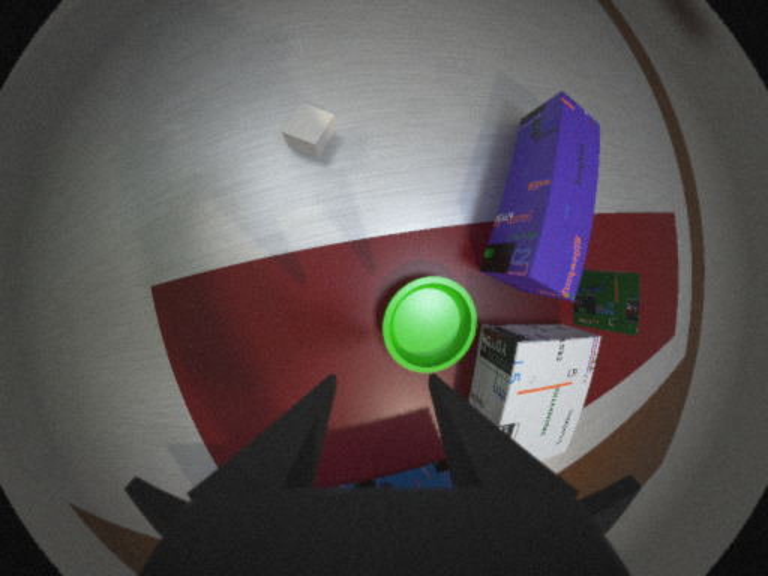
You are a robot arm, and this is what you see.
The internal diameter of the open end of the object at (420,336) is 54 mm.
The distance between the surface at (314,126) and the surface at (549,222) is 140 mm.
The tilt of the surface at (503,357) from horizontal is 90 deg.
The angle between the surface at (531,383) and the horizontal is 0 deg.
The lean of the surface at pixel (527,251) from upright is 1 deg.
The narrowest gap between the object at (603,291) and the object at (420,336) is 108 mm.
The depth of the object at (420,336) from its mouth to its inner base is 9 mm.
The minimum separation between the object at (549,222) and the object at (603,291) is 48 mm.
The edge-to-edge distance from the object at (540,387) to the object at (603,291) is 16 mm.
